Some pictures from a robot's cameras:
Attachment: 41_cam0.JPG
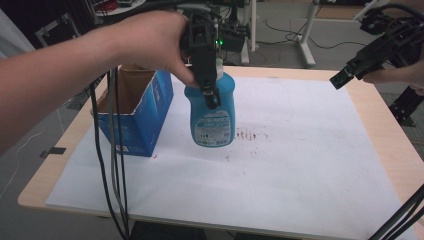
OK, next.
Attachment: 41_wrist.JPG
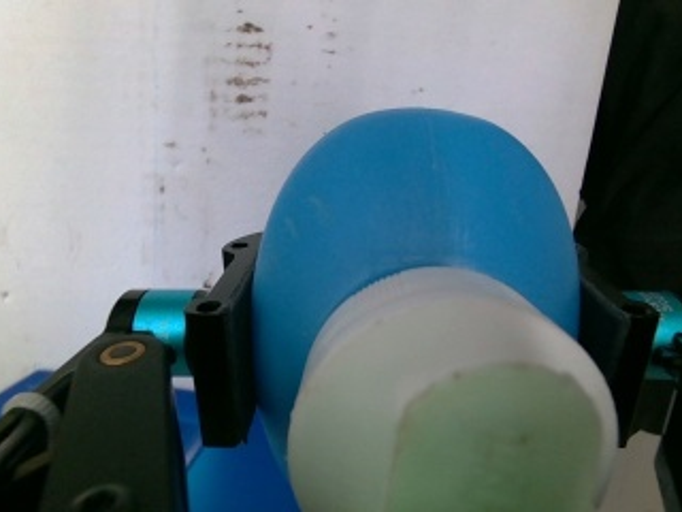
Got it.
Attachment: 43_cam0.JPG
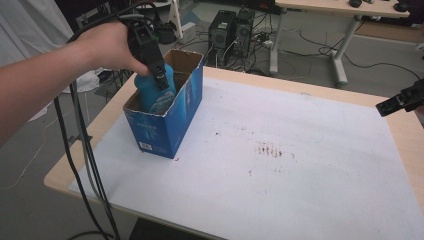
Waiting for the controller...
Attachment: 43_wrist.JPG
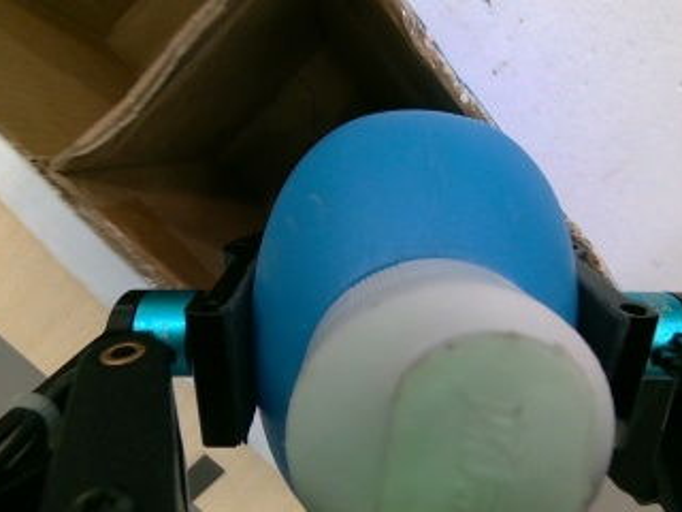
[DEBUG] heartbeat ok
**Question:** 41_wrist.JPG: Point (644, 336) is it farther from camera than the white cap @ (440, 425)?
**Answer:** Yes.

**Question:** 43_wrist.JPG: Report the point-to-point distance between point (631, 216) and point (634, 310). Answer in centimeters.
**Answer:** Just about 24.4 cm.

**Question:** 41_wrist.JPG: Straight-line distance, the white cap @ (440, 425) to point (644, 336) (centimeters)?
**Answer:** approx 4.7 cm

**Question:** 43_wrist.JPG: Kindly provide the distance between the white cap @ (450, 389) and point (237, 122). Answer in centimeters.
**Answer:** About 22.2 cm.

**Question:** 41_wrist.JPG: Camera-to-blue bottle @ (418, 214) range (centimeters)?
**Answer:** About 7.9 cm from the camera.

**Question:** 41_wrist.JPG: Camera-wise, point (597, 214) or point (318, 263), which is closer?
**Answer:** Point (318, 263), by the look of it.

